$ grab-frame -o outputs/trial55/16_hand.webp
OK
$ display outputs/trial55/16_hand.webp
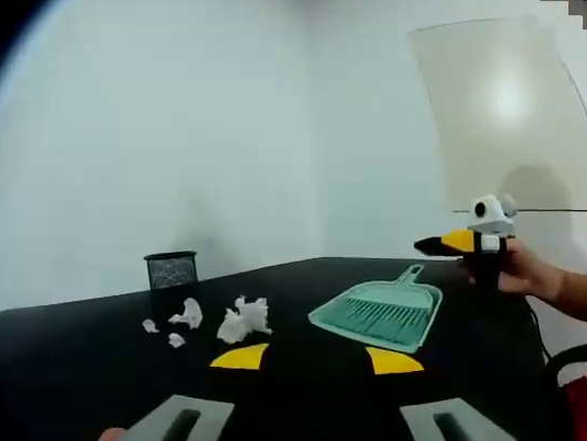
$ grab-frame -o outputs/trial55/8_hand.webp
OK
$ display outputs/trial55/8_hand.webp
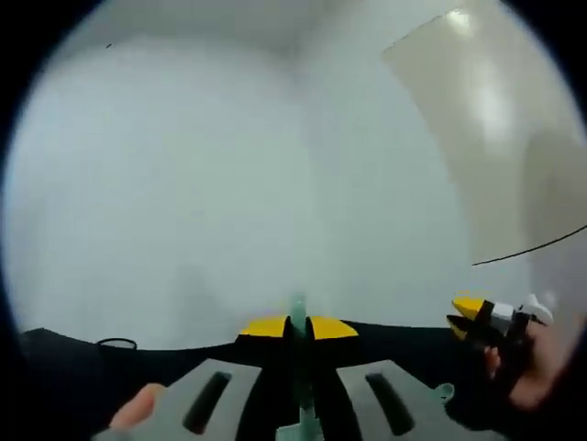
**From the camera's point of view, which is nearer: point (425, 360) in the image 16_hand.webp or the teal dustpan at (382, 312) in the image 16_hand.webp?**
Point (425, 360) in the image 16_hand.webp

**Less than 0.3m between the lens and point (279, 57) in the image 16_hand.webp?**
No

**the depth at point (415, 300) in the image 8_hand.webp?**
0.426m

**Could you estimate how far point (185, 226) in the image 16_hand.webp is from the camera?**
0.586m

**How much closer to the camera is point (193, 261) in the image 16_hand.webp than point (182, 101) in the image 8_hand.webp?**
0.214m

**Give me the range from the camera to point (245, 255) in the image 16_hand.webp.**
0.713m

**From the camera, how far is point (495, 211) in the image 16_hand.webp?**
0.246m

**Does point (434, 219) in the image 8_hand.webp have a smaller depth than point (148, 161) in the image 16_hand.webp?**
Yes

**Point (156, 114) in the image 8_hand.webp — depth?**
0.495m

